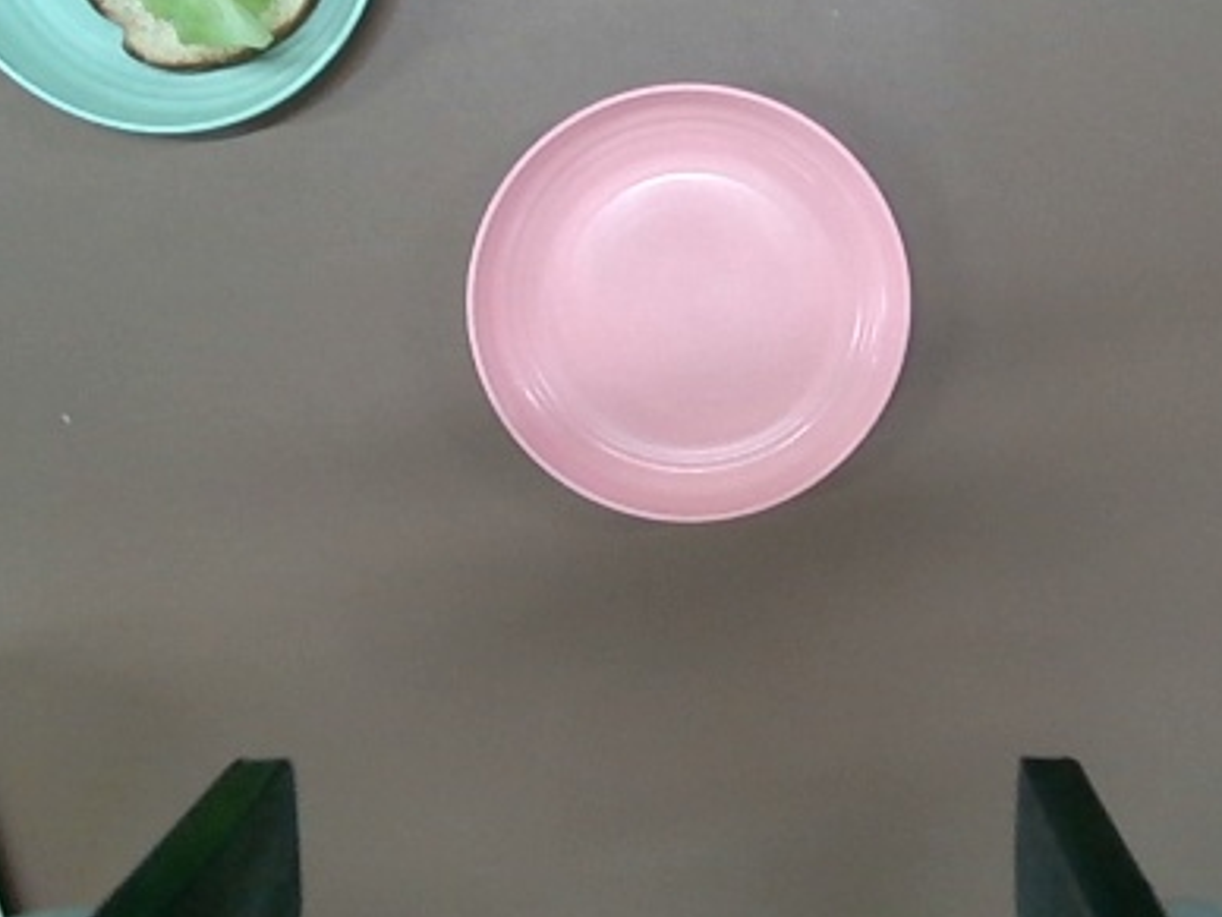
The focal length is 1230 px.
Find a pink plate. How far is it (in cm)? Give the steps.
Pixel: (691, 300)
Endpoints: (467, 304), (911, 304)
Span in the image = 911 - 467 = 444 px
True span ~ 19.8 cm
Depth = focal length * true span / span in the image = 1230 * 19.8 / 444 = 54.9 cm
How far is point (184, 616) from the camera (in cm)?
58.7
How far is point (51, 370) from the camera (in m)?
0.567
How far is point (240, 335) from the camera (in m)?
0.566
